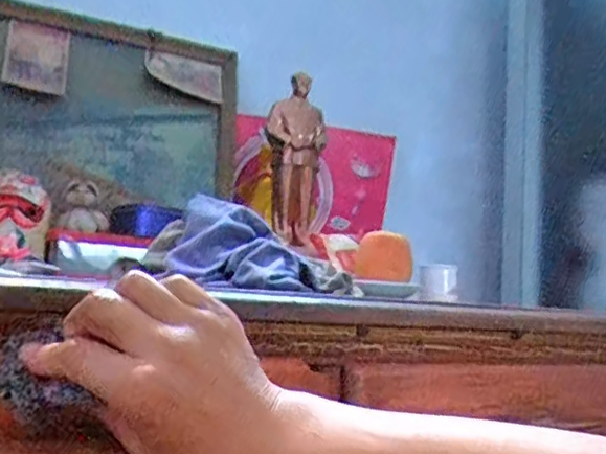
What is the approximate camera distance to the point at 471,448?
0.343m

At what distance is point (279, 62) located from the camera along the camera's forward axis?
36.87 inches

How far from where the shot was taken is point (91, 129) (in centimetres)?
95.5

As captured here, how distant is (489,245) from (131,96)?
77.4 centimetres

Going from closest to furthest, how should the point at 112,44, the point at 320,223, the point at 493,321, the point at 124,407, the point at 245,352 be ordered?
the point at 124,407
the point at 245,352
the point at 493,321
the point at 112,44
the point at 320,223

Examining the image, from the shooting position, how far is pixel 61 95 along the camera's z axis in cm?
93.3

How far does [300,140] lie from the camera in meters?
0.921

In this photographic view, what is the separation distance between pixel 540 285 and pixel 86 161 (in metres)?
0.982

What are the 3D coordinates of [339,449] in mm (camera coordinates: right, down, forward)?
(20, 121, 349)

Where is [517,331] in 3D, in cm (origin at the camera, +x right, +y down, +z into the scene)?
(17.7, 8.6, 52.3)

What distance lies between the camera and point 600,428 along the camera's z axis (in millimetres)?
554

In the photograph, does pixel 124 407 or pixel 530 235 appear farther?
pixel 530 235

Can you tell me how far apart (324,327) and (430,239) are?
41.55 inches

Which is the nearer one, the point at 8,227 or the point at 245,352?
the point at 245,352

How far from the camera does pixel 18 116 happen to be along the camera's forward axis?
899 millimetres

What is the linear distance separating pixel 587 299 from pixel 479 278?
0.774 feet

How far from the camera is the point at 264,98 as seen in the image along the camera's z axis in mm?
981

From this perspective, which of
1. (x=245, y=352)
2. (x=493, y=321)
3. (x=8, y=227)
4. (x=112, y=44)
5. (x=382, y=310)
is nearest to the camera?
(x=245, y=352)

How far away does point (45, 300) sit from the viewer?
1.235 feet

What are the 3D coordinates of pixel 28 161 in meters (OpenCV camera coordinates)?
(-0.381, -0.091, 0.906)

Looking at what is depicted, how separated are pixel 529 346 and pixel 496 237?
0.769 m

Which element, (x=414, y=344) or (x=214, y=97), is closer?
(x=414, y=344)

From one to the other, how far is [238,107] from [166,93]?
126mm
